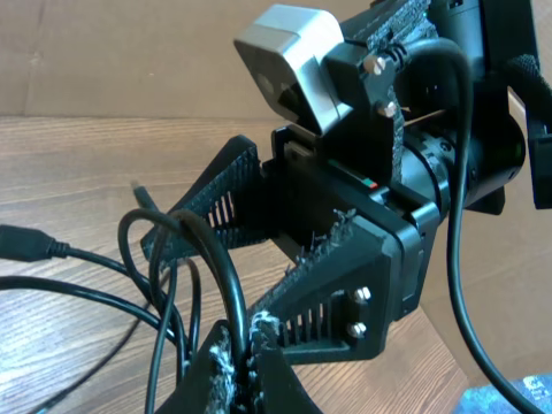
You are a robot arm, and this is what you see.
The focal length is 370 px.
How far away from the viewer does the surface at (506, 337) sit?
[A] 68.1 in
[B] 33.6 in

B

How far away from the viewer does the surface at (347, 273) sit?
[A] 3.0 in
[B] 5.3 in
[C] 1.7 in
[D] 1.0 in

B

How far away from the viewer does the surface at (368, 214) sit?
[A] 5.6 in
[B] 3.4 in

A

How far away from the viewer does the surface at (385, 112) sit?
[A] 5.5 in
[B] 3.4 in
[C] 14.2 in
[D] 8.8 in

A

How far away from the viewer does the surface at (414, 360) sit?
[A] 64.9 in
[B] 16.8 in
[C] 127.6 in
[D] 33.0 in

D

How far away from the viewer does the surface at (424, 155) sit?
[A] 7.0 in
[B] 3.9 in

A

